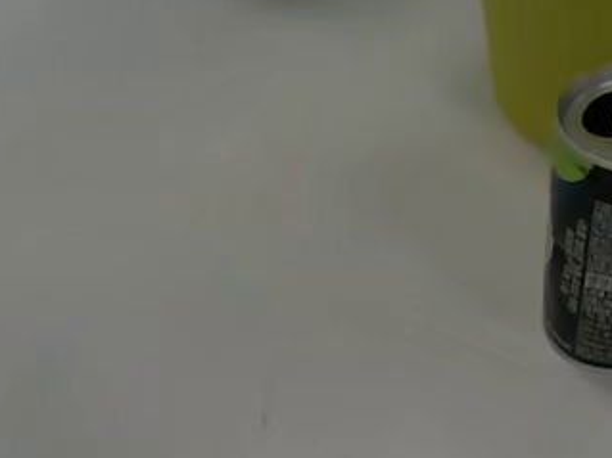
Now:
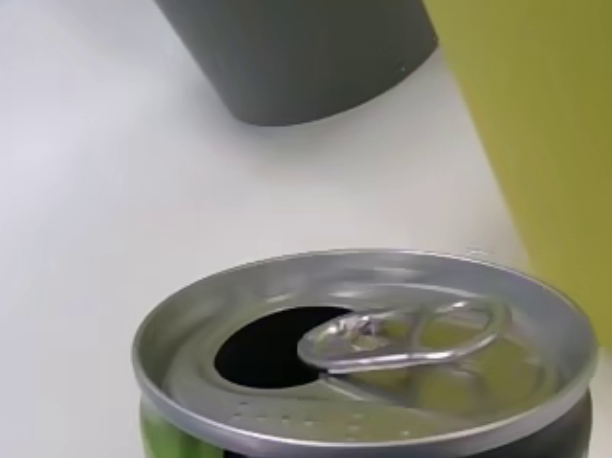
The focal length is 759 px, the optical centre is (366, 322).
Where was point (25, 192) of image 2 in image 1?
[17, 9]
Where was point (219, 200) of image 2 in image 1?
[218, 30]
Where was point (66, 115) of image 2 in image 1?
out of view
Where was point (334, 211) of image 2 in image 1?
[325, 46]
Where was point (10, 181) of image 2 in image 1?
out of view
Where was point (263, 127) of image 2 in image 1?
out of view
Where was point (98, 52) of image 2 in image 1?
out of view
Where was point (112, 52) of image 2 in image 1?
out of view
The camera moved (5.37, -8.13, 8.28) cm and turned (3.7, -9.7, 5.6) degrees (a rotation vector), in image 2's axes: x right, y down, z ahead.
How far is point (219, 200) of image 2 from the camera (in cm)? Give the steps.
Same point in image 1: (218, 30)
Lens distortion: small
With the camera's turn undone = (218, 30) rotated by (-3.7, 9.7, -5.6) degrees = (326, 99)
Parallax in x = 326 − 219 = 107 px
Pixels from centre = 326 − 366 = -40 px
Depth = (focal length × move right − pixels from centre × move ahead) ÷ parallax = (759 × 5.37 − (-40) × 8.28) ÷ 107 = (4075.83 − (-331.2)) ÷ 107 = 4407.03 ÷ 107 = 41.2 cm
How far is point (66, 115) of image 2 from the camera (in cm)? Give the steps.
Same point in image 1: out of view, so can't triangulate
Depth ≈ 57.4 cm
